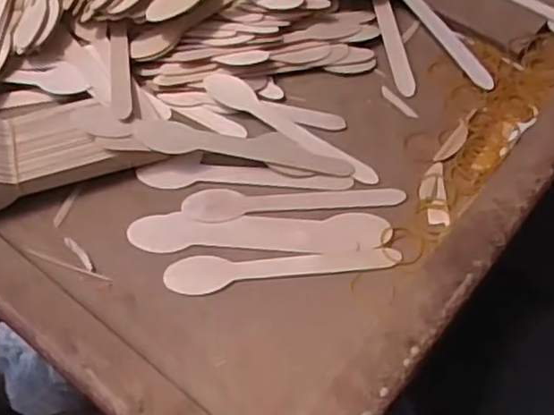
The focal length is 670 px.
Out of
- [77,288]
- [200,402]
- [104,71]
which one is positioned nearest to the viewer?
[200,402]

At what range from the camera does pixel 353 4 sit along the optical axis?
577 mm

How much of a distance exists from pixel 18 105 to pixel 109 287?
18.9 centimetres

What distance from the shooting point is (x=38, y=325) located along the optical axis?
425 millimetres

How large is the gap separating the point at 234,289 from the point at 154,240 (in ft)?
0.22

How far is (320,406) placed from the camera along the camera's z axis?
388mm

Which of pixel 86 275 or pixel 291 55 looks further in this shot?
pixel 291 55

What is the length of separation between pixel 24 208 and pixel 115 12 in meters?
0.17

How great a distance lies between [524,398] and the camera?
460 mm

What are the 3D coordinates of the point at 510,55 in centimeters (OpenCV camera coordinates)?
(18.9, -12.4, 54.2)

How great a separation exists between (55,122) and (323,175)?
7.89 inches

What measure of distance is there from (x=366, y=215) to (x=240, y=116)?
0.13 meters

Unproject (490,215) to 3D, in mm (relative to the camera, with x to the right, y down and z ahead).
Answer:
(144, 6, 452)

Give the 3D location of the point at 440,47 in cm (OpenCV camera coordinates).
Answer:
(13.5, -13.1, 55.2)

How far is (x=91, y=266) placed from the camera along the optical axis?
18.05 inches

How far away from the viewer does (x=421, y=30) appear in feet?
1.84

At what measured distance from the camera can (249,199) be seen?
0.48 m

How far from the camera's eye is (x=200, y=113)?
20.78 inches

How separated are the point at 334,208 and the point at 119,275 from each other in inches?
6.08

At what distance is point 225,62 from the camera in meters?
0.54

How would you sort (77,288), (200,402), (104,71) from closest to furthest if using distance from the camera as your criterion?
(200,402) < (77,288) < (104,71)

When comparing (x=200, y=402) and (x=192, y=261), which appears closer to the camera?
(x=200, y=402)

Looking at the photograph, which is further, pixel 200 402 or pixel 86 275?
pixel 86 275
